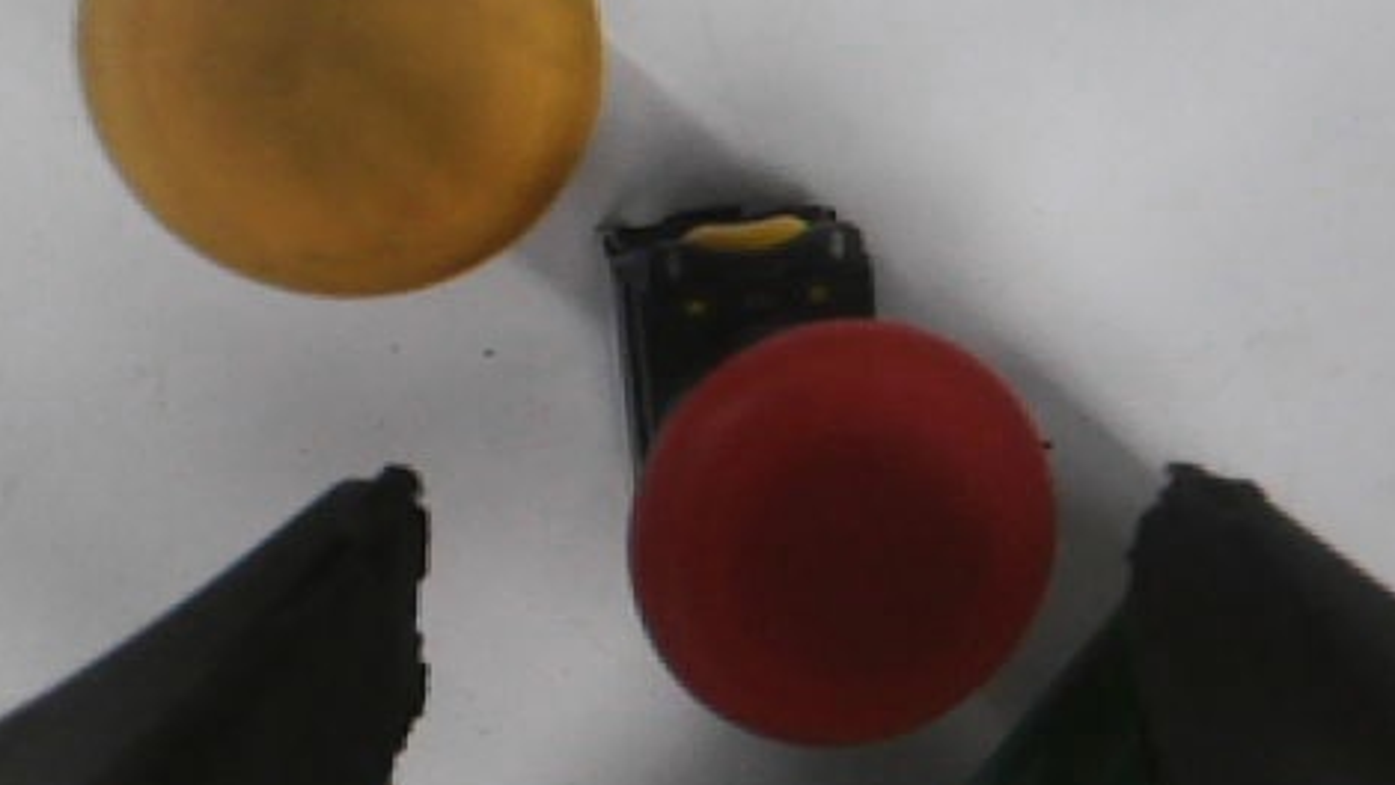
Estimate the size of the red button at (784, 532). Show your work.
Actual size ≈ 3.8 cm
Edge pixels: (632, 532), (1054, 532)
Size in pixels = 1054 - 632 = 422 px
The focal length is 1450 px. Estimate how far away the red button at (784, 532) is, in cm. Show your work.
Distance = focal length · actual size / size in pixels = 1450 · 3.8 / 422 = 13.1 cm
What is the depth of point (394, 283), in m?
0.116
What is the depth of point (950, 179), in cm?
20.5
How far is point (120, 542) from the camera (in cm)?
18.9
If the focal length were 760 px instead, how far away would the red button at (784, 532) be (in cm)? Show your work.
Distance = focal length · actual size / size in pixels = 760 · 3.8 / 422 = 6.8 cm
